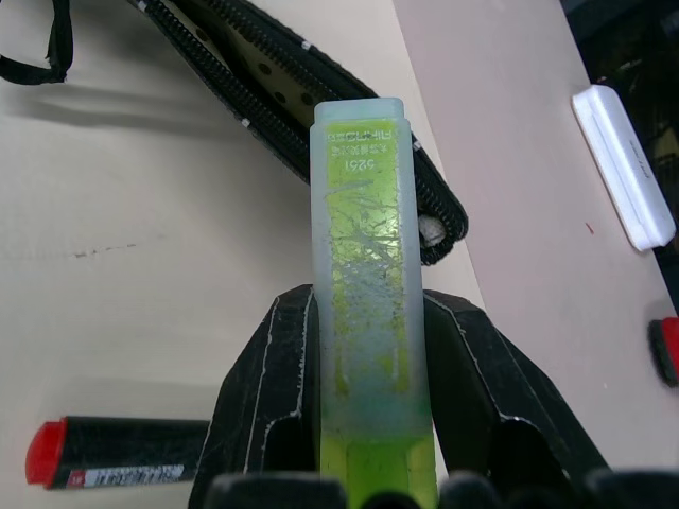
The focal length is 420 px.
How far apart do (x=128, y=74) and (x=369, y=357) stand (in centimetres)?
15.0

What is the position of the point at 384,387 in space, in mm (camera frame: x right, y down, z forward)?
(10, 27, 83)

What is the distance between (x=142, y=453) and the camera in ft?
0.400

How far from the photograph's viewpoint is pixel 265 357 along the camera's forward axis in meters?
0.067

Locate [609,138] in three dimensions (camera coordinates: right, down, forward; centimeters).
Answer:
(29.3, -12.4, 44.0)

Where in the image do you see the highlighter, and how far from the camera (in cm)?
[370,286], 8.8 cm

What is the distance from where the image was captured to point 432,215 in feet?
0.387

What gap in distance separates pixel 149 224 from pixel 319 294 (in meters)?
0.096

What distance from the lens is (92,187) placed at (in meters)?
0.149

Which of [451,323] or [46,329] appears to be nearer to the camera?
[451,323]

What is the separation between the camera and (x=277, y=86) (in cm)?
12.6

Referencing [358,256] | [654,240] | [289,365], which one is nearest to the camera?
[289,365]

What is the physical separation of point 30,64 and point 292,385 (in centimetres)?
15.7

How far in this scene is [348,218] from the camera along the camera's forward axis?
3.67 inches

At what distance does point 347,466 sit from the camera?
0.083 m

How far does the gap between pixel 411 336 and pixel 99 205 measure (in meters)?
0.123

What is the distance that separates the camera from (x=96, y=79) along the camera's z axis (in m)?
0.157

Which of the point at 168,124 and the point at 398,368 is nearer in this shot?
the point at 398,368
